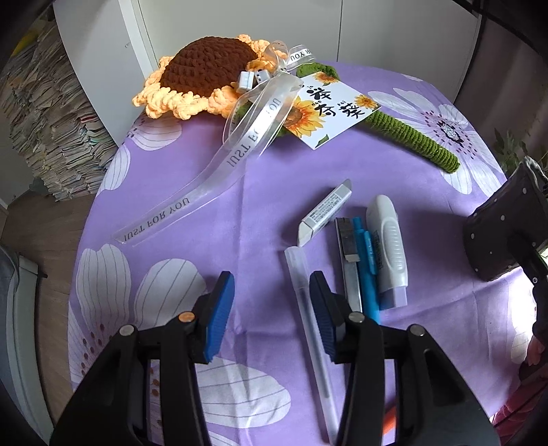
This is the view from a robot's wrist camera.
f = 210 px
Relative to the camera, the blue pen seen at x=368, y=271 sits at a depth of 118 millimeters.
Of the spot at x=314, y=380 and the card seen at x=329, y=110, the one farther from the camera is the card seen at x=329, y=110.
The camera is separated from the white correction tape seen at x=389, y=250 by 114 millimeters.
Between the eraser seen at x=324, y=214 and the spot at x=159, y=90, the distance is 231 millimeters.
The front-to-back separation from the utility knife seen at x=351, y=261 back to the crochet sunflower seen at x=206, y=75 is 55 millimeters.
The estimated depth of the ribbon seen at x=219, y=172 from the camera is 159 millimeters.
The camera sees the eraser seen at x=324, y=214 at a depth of 136 millimeters.
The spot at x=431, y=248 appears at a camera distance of 134 millimeters.
